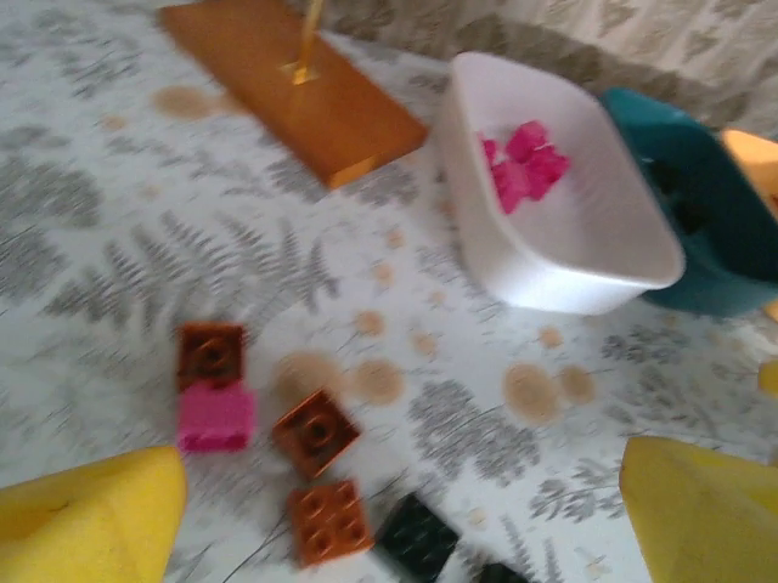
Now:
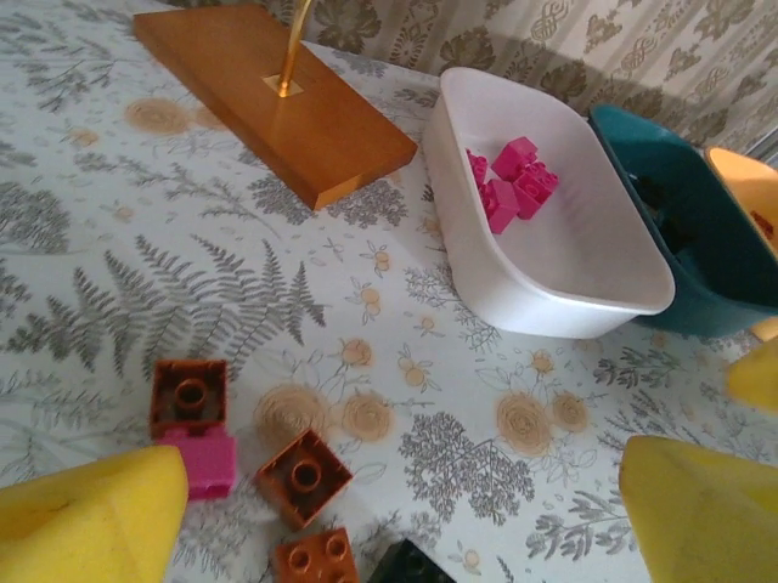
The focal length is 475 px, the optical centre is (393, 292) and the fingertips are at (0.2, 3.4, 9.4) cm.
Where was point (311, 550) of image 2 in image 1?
[323, 497]
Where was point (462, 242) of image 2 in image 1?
[471, 219]
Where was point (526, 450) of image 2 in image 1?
[532, 418]
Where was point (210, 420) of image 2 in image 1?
[230, 378]
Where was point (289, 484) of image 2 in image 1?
[303, 438]
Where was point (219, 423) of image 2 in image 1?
[238, 381]
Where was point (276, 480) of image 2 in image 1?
[290, 434]
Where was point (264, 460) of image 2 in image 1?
[279, 416]
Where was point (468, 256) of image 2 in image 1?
[477, 233]
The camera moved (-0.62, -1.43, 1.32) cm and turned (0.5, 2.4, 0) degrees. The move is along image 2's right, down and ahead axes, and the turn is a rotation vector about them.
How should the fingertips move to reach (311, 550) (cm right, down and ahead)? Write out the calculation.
Match in image 1: (323, 497)
Lens distortion: small
Without the rotation = (323, 497) rotated by (-0.5, -2.4, 0) degrees = (302, 503)
Disparity in y = 503 − 550 = -47 px
Pixels from centre = 503 − 292 = 211 px
Depth = (focal length × move down − pixels from centre × move ahead) / disparity = (475 × (-1.43) − 211 × 1.32) / (-47) = (-679.25 − 278.52) / (-47) = -957.77 / (-47) = 20.4 cm
Right of the camera = (x − centre x) × depth / focal length = (311 − 393) × 20.4 / 475 = -3.5 cm
Down from the camera = (y − centre y) × depth / focal length = (550 − 292) × 20.4 / 475 = 11.1 cm
Offset = (right, down, depth) − fingertips = (-3.5, 11.1, 20.4) − (0.2, 3.4, 9.4) = (-3.7, 7.7, 11.0) cm
Between the fingers? no
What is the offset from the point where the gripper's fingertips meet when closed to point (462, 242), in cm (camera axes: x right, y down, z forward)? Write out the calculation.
Match in image 1: (471, 219)
Lens distortion: small
Without the rotation = (471, 219) rotated by (-0.5, -2.4, 0) degrees = (451, 224)
Disparity in y = 224 − 242 = -18 px
Pixels from centre = 224 − 292 = -68 px
Depth = (focal length × move down − pixels from centre × move ahead) / disparity = (475 × (-1.43) − (-68) × 1.32) / (-18) = (-679.25 − (-89.76)) / (-18) = -589.49 / (-18) = 32.7 cm
Right of the camera = (x − centre x) × depth / focal length = (462 − 393) × 32.7 / 475 = 4.8 cm
Down from the camera = (y − centre y) × depth / focal length = (242 − 292) × 32.7 / 475 = -3.4 cm
Offset = (right, down, depth) − fingertips = (4.8, -3.4, 32.7) − (0.2, 3.4, 9.4) = (4.6, -6.8, 23.3) cm
Between the fingers? no
